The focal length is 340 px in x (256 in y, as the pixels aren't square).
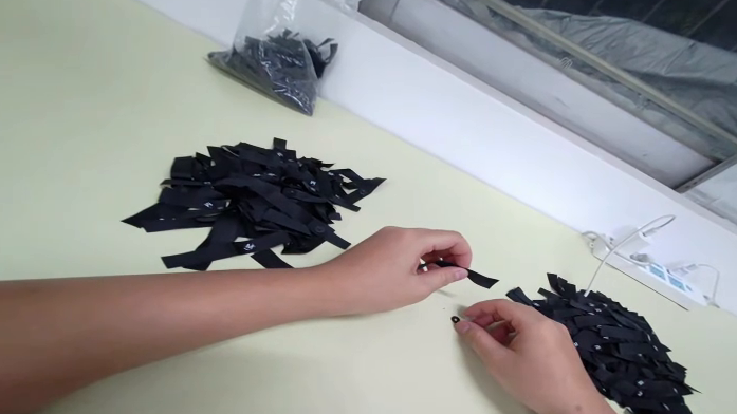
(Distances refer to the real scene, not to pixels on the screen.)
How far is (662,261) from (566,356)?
1.663 feet

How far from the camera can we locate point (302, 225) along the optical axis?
13.24 inches

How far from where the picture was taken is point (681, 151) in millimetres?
547

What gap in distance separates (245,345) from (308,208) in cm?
17.2

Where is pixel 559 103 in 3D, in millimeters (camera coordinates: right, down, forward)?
(335, -238, 608)

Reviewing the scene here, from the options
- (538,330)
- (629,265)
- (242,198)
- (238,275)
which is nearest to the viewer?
(238,275)

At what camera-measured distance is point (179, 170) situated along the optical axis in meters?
0.351

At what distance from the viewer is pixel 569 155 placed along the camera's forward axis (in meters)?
0.537

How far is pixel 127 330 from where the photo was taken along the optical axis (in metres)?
0.173

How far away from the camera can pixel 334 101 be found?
0.621 meters

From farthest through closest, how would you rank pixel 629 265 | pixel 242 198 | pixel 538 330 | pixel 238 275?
pixel 629 265 > pixel 242 198 > pixel 538 330 > pixel 238 275

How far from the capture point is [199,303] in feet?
0.600

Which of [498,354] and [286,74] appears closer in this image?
[498,354]

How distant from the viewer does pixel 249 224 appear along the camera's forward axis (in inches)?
12.31

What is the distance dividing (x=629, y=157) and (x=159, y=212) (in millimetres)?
717

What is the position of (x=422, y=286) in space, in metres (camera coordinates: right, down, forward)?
(0.039, 0.078, 0.240)

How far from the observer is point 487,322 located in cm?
29.1

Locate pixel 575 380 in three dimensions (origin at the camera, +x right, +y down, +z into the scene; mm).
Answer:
(144, 160, 193)

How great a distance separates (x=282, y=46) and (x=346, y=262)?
1.529 ft

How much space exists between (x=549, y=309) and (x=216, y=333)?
13.36 inches

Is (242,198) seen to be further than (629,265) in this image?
No

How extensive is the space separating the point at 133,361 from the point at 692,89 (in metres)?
0.976

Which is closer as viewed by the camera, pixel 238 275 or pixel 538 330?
pixel 238 275
